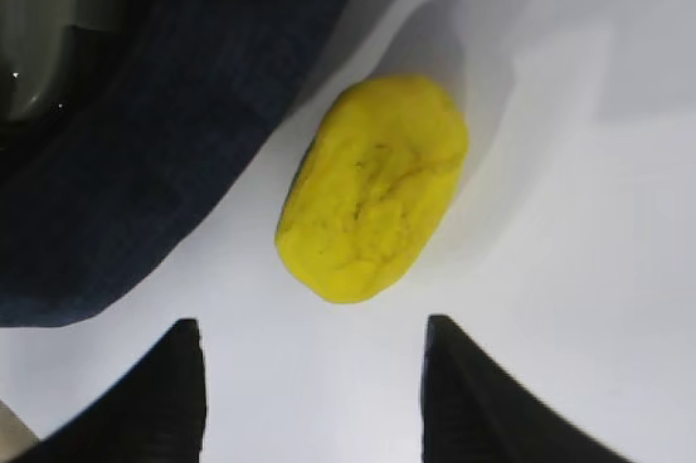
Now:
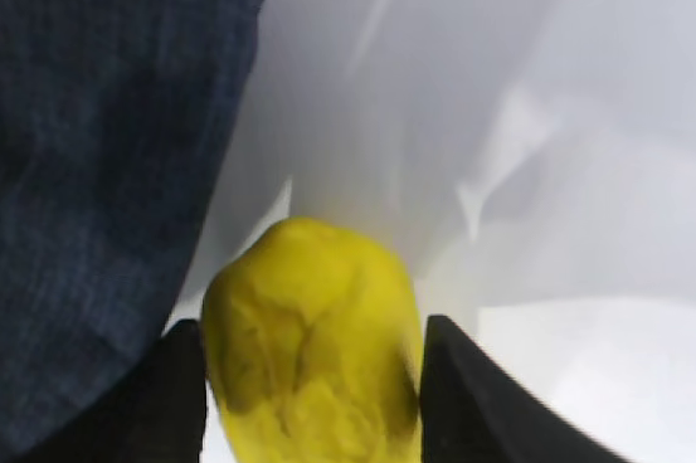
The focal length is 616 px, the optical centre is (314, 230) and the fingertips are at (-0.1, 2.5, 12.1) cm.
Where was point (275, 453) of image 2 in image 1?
[338, 223]
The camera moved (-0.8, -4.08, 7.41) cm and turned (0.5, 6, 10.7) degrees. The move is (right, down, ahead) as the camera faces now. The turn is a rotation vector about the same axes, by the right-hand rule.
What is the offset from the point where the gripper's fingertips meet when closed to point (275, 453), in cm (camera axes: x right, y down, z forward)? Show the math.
In image 1: (338, 223)
Lens distortion: small
Without the rotation = (338, 223) rotated by (-0.5, -6, -10.7) degrees = (273, 230)
Disparity in y = 230 − 453 = -223 px
Pixels from centre = 230 − 230 = 0 px
Depth = (focal length × move down − pixels from centre × move ahead) ÷ disparity = (616 × (-4.08) − 0 × 7.41) ÷ (-223) = (-2513.28 − 0) ÷ (-223) = -2513.28 ÷ (-223) = 11.3 cm
Right of the camera = (x − centre x) × depth ÷ focal length = (275 − 314) × 11.3 ÷ 616 = -0.7 cm
Down from the camera = (y − centre y) × depth ÷ focal length = (453 − 230) × 11.3 ÷ 616 = 4.1 cm
Offset = (right, down, depth) − fingertips = (-0.7, 4.1, 11.3) − (-0.1, 2.5, 12.1) = (-0.6, 1.6, -0.8) cm
Between the fingers? maybe
